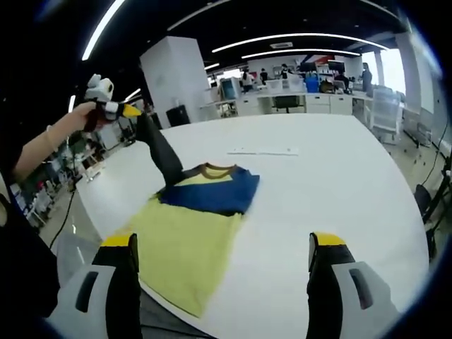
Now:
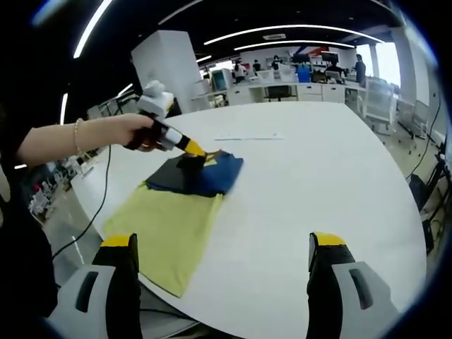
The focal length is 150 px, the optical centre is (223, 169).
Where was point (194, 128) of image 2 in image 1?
[204, 139]
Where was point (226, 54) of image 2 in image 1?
[233, 62]
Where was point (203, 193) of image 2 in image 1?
[221, 212]
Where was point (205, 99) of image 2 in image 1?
[214, 107]
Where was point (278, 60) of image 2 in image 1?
[286, 69]
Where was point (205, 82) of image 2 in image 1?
[214, 90]
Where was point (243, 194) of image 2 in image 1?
[261, 213]
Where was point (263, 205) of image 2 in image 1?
[281, 225]
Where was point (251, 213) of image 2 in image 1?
[270, 233]
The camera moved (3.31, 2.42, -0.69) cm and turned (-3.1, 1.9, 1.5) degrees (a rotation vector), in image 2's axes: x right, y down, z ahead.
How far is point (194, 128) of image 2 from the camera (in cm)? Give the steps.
In image 1: (204, 139)
Lens distortion: small
Without the rotation = (204, 139) rotated by (3.1, -1.9, -1.5) degrees = (198, 131)
Parallax in x = 198 - 194 = 4 px, too small to triangulate
Depth by eye ~ 87.6 cm
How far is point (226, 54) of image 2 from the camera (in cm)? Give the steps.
In image 1: (233, 62)
Lens distortion: too large to triangulate
Depth by eye ~ 530.4 cm
